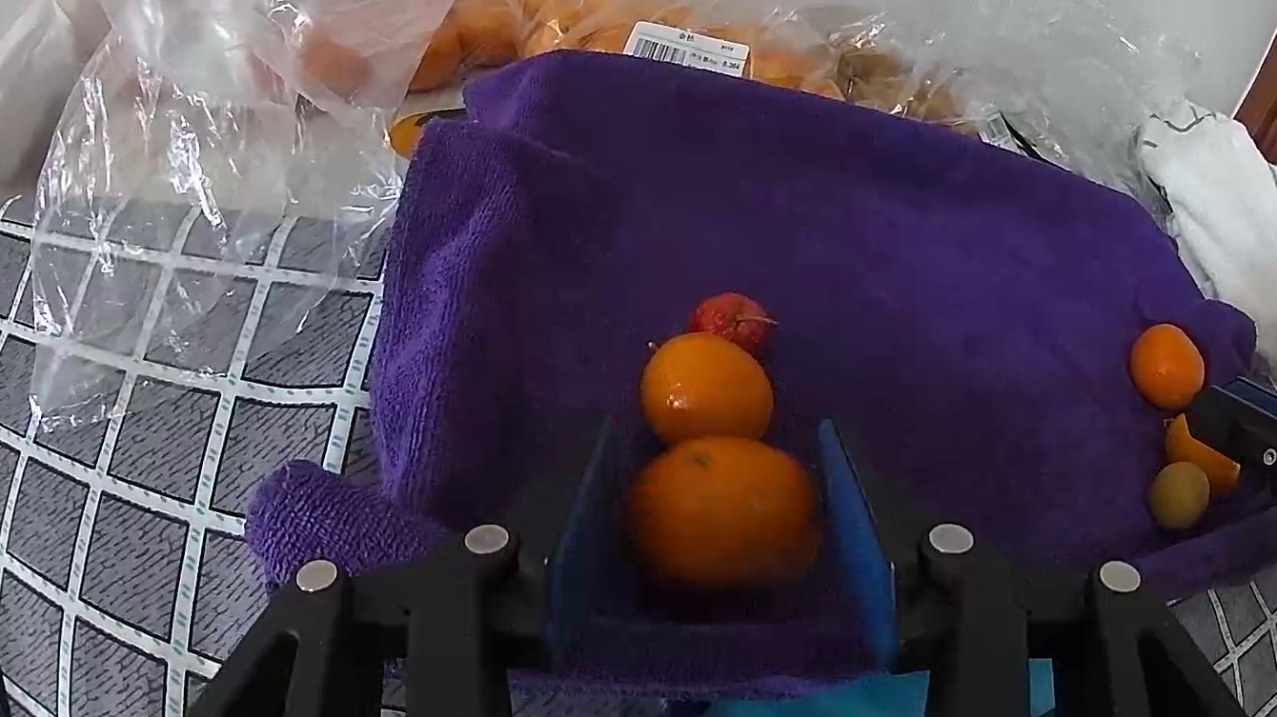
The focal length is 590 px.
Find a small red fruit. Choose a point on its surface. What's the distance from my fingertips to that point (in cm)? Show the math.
Where the fingertips would meet: pixel (717, 431), depth ~ 13.1 cm
Small red fruit: pixel (731, 323), depth ~ 16.0 cm
Ahead = object depth - fingertip depth = 16.0 - 13.1 = 2.9 cm
Right of the fingertips ~ 0.4 cm
Down from the fingertips ~ -2.3 cm
Total distance = sqrt(ahead**2 + right**2 + down**2) = sqrt(2.9**2 + 0.4**2 + (-2.3)**2) = 3.7 cm
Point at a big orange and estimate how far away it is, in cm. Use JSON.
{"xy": [722, 510], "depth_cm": 10.4}
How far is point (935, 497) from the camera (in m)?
0.155
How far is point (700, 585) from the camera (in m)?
0.105
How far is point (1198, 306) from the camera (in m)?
0.225
